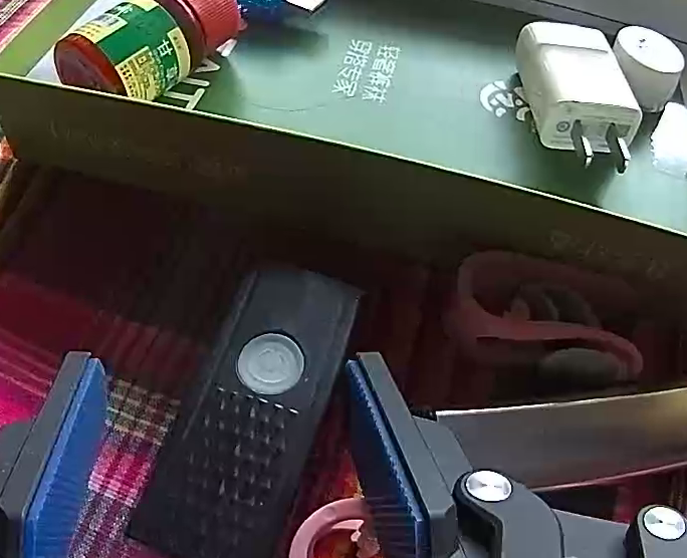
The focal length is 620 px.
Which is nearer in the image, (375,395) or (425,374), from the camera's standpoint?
(375,395)

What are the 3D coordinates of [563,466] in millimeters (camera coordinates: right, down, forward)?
(49, 40, 124)

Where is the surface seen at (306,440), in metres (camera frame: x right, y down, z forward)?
(-0.006, 0.030, 0.112)

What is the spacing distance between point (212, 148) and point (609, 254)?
9.7 cm

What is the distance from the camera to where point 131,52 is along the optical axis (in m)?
0.158

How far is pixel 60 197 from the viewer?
0.164 metres

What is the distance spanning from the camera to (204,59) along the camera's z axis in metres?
0.198

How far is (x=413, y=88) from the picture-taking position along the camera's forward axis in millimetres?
196

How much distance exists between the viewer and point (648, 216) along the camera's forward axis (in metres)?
0.173

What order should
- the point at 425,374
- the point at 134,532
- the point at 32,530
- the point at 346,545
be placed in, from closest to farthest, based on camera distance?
the point at 32,530 → the point at 134,532 → the point at 346,545 → the point at 425,374

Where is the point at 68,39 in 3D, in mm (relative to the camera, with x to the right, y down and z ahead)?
(-77, -68, 153)

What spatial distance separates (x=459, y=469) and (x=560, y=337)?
0.178 ft

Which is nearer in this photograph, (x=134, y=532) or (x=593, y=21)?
(x=134, y=532)

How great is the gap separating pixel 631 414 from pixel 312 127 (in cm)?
12.1

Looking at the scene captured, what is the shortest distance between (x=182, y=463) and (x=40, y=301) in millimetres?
69

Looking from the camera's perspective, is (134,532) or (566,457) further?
(566,457)

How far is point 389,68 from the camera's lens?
0.200 metres

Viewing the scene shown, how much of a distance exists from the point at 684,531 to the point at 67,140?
6.50 inches

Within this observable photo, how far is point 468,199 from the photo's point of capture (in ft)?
0.437

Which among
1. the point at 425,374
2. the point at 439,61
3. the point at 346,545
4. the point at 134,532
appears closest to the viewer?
the point at 134,532

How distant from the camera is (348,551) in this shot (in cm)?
12.1

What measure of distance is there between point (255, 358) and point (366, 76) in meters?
0.116

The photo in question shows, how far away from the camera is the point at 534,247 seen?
0.139m
